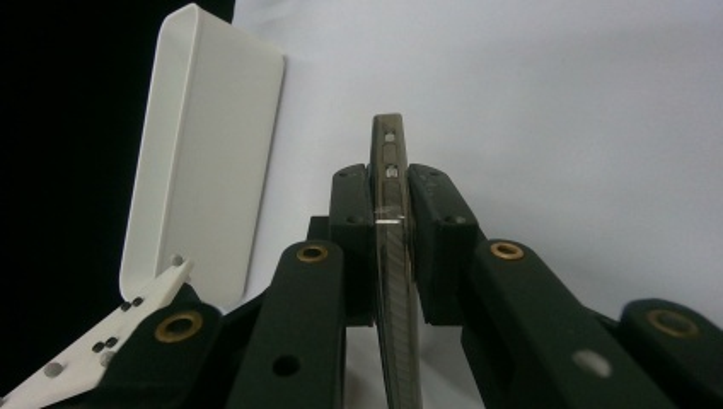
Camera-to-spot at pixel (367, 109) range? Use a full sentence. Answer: The depth at the spot at pixel (367, 109) is 29.2 centimeters.
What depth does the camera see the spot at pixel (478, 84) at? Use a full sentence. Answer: The camera sees the spot at pixel (478, 84) at a depth of 22.7 centimeters.
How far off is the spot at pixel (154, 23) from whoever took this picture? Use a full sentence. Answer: The distance from the camera to the spot at pixel (154, 23) comes out to 54.5 centimeters.
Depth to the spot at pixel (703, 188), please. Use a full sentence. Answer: In this image, the depth of the spot at pixel (703, 188) is roughly 15.1 centimeters.
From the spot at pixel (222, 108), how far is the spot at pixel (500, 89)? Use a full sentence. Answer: Between the spot at pixel (222, 108) and the spot at pixel (500, 89), the distance is 23.6 centimeters.
